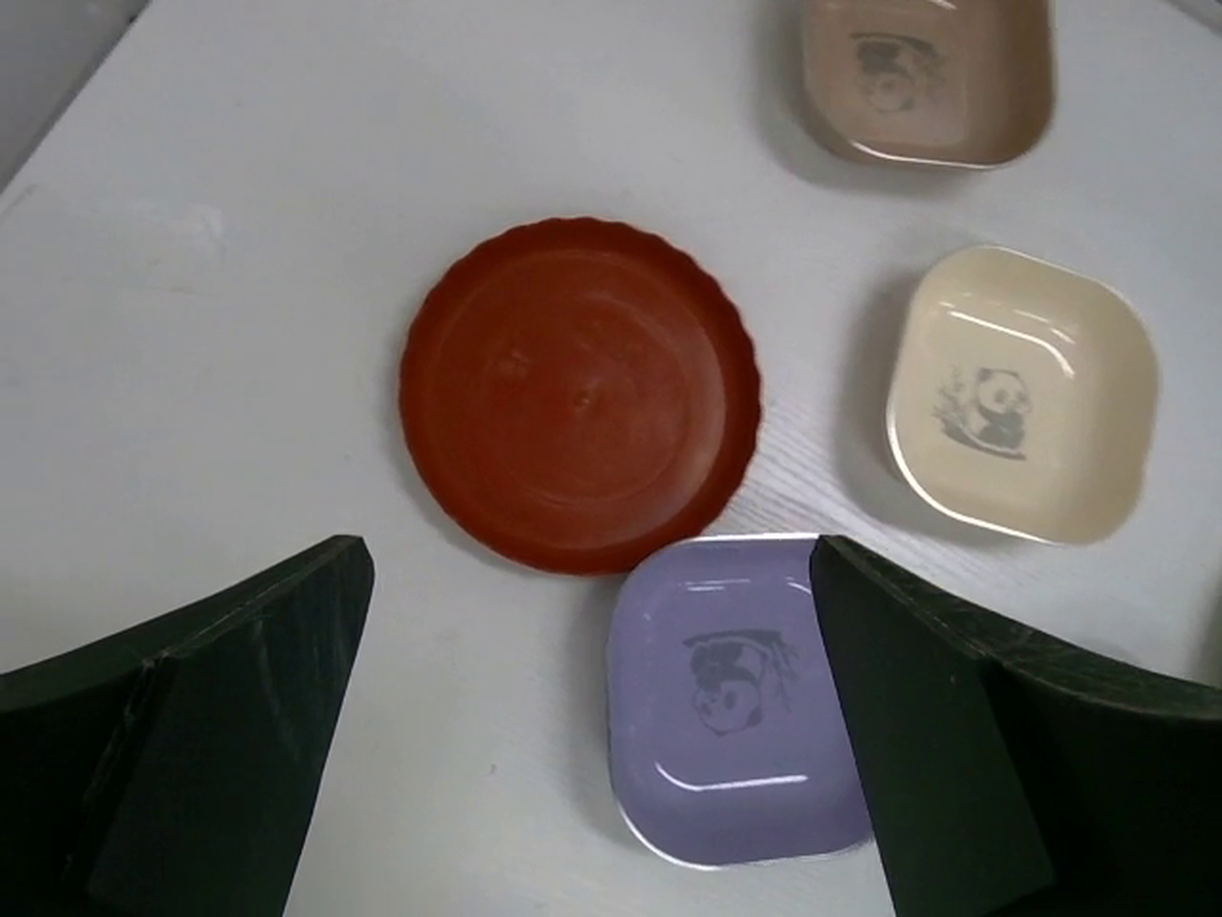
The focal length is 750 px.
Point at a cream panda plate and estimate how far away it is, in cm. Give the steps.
Location: (1024, 386)
Edge pixels: (995, 528), (1057, 266)
Apparent span = √((1057 - 995)² + (528 - 266)²) = 269 px
Physical span ≈ 14.2 cm
Distance from the camera = focal length × physical span / apparent span = 750 × 14.2 / 269 = 39.6 cm
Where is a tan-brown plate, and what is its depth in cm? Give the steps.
Location: (913, 81)
Edge pixels: (806, 84), (1053, 84)
Apparent span = 1053 - 806 = 247 px
Physical span ≈ 13.5 cm
Distance from the camera = focal length × physical span / apparent span = 750 × 13.5 / 247 = 41.0 cm
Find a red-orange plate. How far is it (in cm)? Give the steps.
Location: (579, 381)
Edge pixels: (422, 477), (736, 311)
Apparent span = √((736 - 422)² + (477 - 311)²) = 355 px
Physical span ≈ 17.4 cm
Distance from the camera = focal length × physical span / apparent span = 750 × 17.4 / 355 = 36.8 cm
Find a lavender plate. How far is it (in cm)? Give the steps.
Location: (732, 753)
Edge pixels: (689, 541), (752, 859)
Apparent span = √((752 - 689)² + (859 - 541)²) = 324 px
Physical span ≈ 14.4 cm
Distance from the camera = focal length × physical span / apparent span = 750 × 14.4 / 324 = 33.3 cm
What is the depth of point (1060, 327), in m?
0.41
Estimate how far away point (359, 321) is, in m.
0.36
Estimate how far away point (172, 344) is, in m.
0.34
